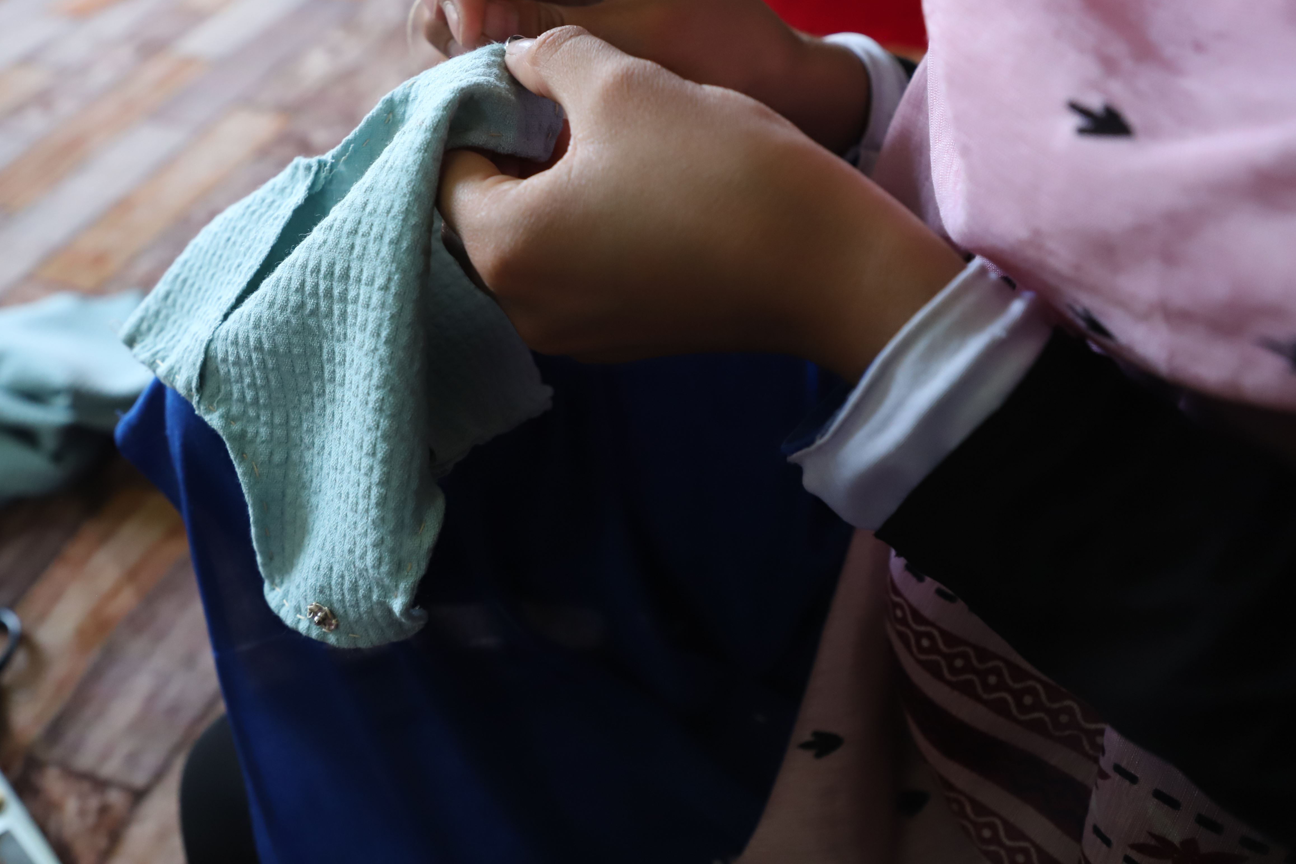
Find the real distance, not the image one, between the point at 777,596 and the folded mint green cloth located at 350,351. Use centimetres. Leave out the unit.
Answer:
16.3
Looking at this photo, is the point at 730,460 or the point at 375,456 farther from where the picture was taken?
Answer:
point at 730,460
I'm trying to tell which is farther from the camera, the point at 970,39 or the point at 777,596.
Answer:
point at 777,596
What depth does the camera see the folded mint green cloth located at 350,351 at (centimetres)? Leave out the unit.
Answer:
37.8
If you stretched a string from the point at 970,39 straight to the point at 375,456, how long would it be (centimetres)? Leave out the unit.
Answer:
19.2
